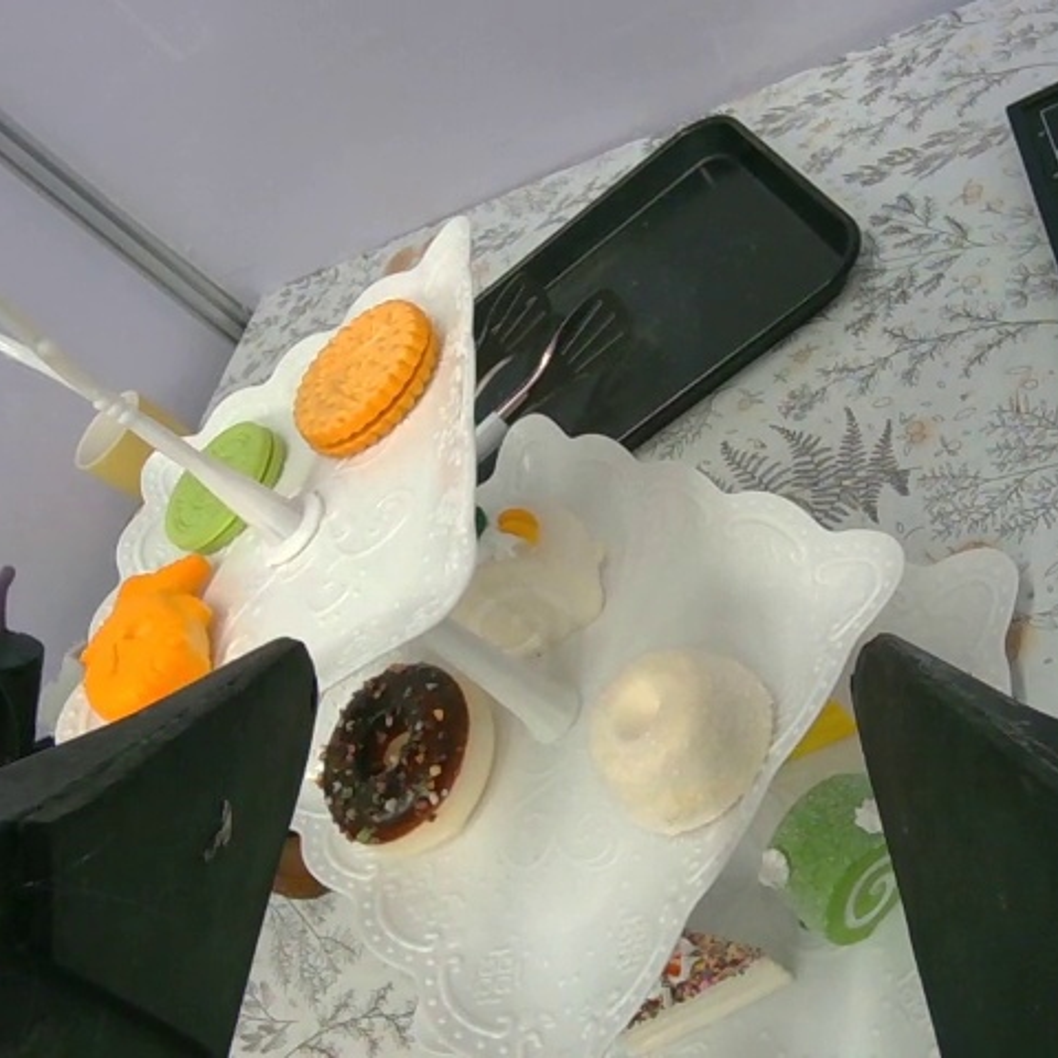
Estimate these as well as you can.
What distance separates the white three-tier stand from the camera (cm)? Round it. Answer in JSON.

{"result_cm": 29}

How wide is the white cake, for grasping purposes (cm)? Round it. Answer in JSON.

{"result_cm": 5}

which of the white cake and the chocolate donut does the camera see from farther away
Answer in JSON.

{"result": "chocolate donut"}

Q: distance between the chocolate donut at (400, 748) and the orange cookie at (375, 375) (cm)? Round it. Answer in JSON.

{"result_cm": 15}

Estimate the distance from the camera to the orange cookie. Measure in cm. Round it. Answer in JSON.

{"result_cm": 25}

